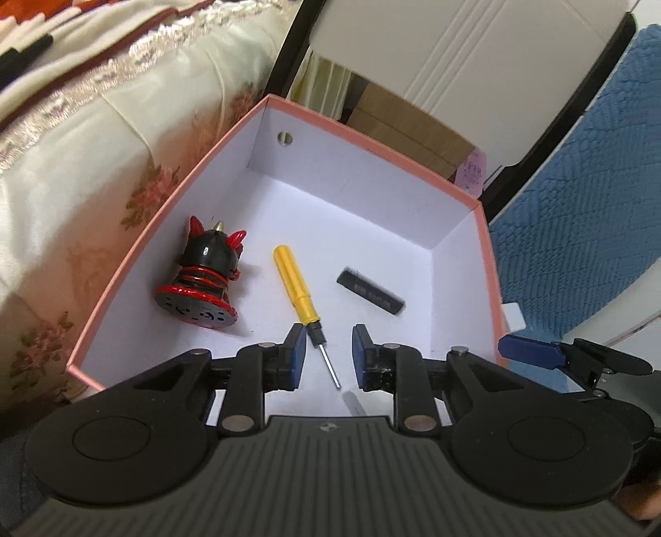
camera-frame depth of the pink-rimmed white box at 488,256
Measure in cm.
roughly 33.0 centimeters
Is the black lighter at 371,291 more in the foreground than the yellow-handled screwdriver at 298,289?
nope
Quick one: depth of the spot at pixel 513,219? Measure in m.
roughly 0.344 meters
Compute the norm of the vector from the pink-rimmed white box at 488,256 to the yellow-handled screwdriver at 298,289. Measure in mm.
roughly 220 millimeters
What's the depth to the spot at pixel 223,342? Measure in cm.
roughly 27.7 centimeters
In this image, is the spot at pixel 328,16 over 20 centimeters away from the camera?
yep
